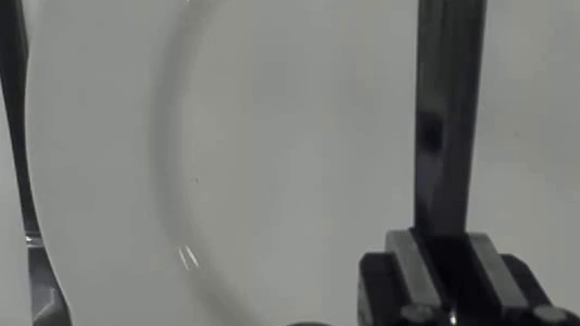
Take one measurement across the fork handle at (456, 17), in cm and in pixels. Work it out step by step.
True size ≈ 1.4 cm
Edges: (419, 15), (485, 20)
Size in pixels = √((485 - 419)² + (20 - 15)²) = 66 px
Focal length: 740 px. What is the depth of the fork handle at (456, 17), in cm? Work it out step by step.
Depth = focal length · true size / size in pixels = 740 · 1.4 / 66 = 15.7 cm
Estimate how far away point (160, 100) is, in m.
0.25
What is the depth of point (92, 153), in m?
0.25
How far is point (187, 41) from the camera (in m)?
0.24
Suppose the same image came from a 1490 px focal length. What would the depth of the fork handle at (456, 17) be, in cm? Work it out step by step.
Depth = focal length · true size / size in pixels = 1490 · 1.4 / 66 = 31.6 cm
